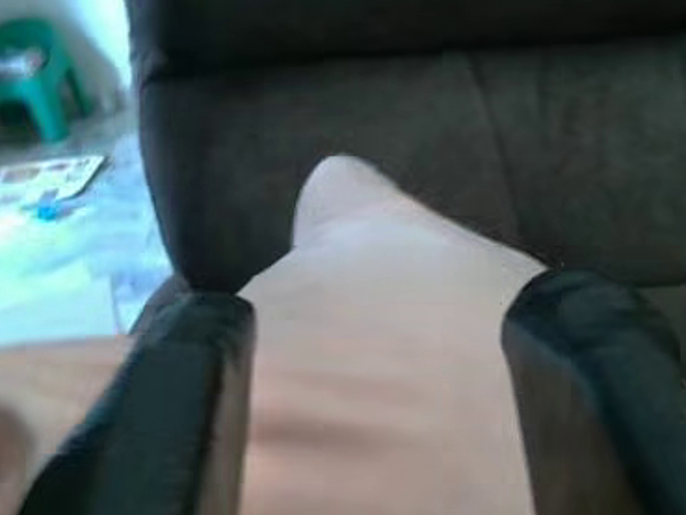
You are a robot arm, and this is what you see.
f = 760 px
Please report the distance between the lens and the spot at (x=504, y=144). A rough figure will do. Depth: 57 centimeters.
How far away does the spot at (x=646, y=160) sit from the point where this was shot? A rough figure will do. 57 centimeters from the camera.
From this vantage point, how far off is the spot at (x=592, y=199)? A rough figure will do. Estimated at 58 centimeters.
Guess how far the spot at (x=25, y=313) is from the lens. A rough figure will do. Maybe 105 centimeters.
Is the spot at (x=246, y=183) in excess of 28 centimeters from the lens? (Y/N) Y
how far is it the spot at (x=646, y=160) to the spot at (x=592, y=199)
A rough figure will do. 5 centimeters
